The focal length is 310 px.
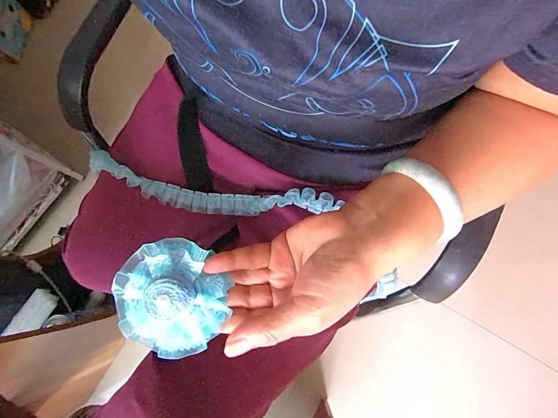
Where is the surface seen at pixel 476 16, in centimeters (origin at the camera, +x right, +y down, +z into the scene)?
(9.5, -9.3, 14.8)

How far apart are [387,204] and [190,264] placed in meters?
0.143

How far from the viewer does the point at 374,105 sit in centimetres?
21.1

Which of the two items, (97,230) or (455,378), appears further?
(455,378)

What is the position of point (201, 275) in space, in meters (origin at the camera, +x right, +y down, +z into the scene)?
(-0.055, 0.047, 0.217)

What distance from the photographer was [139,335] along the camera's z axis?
0.210m

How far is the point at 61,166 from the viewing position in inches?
35.98

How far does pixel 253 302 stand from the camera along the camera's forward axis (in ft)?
0.752

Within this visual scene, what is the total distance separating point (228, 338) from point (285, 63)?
7.09 inches

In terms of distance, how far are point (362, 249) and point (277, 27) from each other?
0.151 m

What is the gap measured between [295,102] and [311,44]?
2.27 inches

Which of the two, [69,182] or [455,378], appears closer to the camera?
[455,378]

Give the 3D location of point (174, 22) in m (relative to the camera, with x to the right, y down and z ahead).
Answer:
(-0.071, -0.128, 0.211)

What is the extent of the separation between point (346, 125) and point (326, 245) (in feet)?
0.366

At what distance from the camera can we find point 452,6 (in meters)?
0.150

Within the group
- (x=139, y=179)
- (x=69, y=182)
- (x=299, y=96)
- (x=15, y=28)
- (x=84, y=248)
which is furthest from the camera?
(x=15, y=28)

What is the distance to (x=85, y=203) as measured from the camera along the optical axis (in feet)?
1.457

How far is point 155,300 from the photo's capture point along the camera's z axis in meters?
0.200

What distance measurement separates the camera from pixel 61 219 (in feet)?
3.067

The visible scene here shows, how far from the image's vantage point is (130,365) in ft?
2.762

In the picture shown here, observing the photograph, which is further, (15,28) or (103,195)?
(15,28)

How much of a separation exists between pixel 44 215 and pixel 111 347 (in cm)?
44.7

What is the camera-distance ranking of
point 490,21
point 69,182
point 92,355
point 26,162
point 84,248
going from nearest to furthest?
1. point 490,21
2. point 84,248
3. point 92,355
4. point 26,162
5. point 69,182
